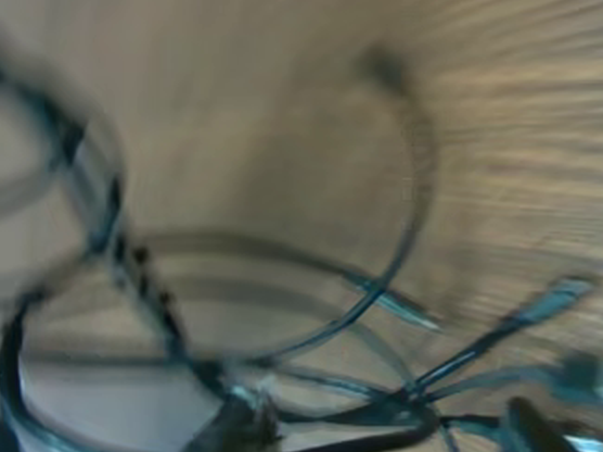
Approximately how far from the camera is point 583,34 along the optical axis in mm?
200

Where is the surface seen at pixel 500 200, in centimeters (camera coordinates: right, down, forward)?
(7.8, -1.0, 22.8)

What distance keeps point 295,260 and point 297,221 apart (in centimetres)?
2.2

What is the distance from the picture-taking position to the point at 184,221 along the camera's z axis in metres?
0.48

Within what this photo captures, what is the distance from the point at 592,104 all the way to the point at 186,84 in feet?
1.19

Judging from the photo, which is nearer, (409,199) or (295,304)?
(409,199)

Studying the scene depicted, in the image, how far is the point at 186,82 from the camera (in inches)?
19.55

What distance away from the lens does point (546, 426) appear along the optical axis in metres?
0.08

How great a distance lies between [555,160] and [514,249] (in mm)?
37

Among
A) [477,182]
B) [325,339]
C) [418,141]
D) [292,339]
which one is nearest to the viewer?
[477,182]

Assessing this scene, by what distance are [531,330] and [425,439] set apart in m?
0.07

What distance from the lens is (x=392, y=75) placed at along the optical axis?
28.6 centimetres

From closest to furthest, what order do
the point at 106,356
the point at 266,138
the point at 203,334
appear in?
the point at 266,138 → the point at 203,334 → the point at 106,356

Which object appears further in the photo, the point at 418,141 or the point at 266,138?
the point at 266,138

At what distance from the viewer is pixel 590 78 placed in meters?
0.20

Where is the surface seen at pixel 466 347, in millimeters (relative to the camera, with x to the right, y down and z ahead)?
(68, 50, 240)

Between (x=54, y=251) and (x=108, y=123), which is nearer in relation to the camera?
(x=108, y=123)

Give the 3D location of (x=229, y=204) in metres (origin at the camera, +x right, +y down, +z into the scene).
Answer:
(-0.047, -0.015, 0.421)

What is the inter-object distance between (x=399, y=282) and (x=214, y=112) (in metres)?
0.23

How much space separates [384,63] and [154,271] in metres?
0.30

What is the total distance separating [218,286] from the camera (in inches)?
16.78

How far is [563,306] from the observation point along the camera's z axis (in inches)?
7.99

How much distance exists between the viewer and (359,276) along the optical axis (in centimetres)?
29.9
